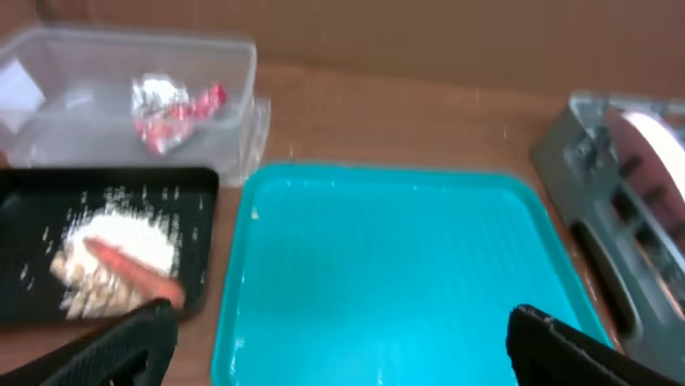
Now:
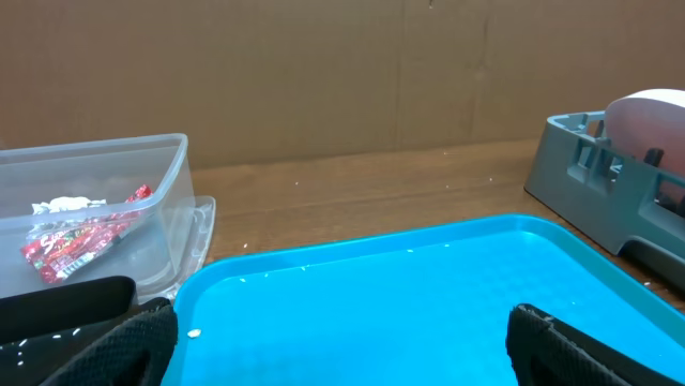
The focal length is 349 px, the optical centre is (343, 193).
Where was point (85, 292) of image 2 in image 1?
[184, 171]
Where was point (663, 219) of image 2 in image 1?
[607, 215]
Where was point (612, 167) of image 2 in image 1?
[598, 163]
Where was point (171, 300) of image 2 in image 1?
[241, 190]
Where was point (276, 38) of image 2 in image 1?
out of view
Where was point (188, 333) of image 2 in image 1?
[251, 216]
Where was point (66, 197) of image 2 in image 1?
[155, 77]
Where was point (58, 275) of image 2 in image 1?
[159, 150]
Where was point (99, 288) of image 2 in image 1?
[193, 170]
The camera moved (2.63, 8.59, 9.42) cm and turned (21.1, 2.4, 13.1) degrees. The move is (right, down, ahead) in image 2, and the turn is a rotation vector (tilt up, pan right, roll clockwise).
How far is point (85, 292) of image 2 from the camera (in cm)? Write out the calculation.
Same point in image 1: (184, 171)
Lens distortion: small
Corrected for the turn = (184, 171) rotated by (-21.1, -2.4, -13.1) degrees = (169, 346)
Parallax in x = 169 - 85 = 84 px
Pixels from centre = 169 - 343 = -174 px
Depth = (focal length · move right - pixels from centre · move ahead) / parallax = (349 · 2.63 - (-174) · 9.42) / 84 = (917.87 - (-1639.08)) / 84 = 2556.95 / 84 = 30.4 cm
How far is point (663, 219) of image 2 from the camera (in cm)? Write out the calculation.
Same point in image 1: (607, 215)
Lens distortion: small
Corrected for the turn = (607, 215) rotated by (-21.1, -2.4, -13.1) degrees = (613, 285)
Parallax in y = 285 - 219 = 66 px
Pixels from centre = 285 - 193 = 92 px
Depth = (focal length · move down - pixels from centre · move ahead) / parallax = (349 · 8.59 - 92 · 9.42) / 66 = (2997.91 - 866.64) / 66 = 2131.27 / 66 = 32.3 cm
